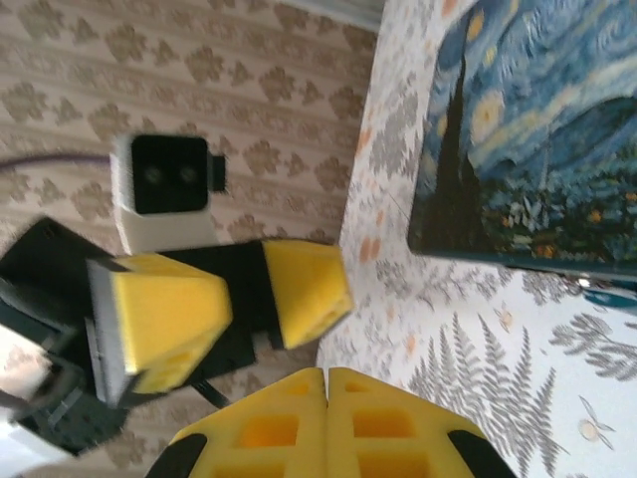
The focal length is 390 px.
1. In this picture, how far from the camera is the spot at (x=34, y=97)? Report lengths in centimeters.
65.1 centimeters
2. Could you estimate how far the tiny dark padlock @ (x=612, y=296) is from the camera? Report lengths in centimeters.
14.1 centimeters
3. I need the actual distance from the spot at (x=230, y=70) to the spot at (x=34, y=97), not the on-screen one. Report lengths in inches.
13.1 inches
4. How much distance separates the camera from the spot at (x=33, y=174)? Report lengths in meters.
0.654 meters
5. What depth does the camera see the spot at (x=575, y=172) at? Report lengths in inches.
4.4 inches
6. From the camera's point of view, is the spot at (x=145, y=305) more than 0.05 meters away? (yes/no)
Yes
